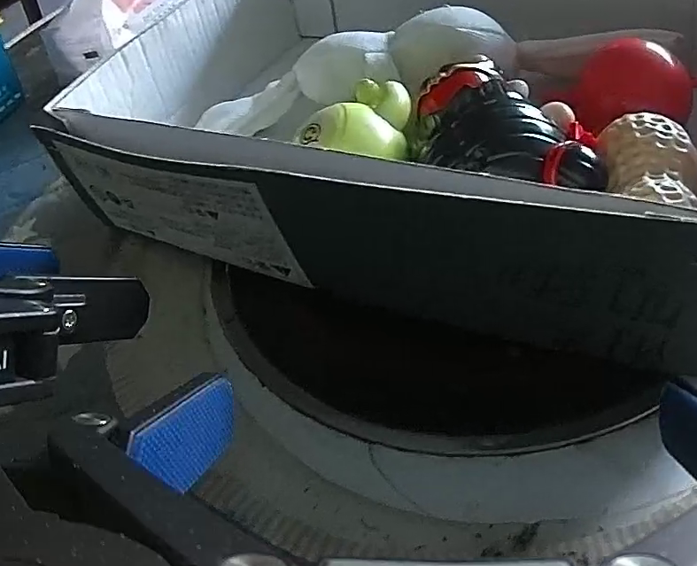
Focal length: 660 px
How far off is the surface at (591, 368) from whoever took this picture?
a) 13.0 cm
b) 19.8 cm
b

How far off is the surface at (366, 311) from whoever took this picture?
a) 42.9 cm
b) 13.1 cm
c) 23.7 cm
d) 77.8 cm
c

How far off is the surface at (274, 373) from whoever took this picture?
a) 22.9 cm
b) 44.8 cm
a

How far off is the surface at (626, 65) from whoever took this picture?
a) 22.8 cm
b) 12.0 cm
a

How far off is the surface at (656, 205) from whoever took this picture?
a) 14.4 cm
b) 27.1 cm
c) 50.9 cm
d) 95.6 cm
a

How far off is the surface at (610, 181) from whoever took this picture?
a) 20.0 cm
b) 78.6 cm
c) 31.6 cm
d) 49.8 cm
a

